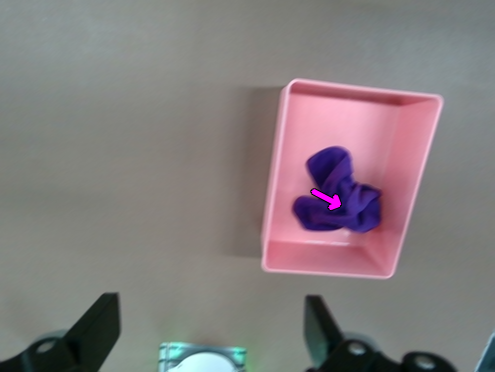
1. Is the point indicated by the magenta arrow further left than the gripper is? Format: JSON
{"estimate": false}
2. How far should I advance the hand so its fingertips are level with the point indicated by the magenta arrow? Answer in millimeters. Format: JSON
{"estimate_mm": 380}
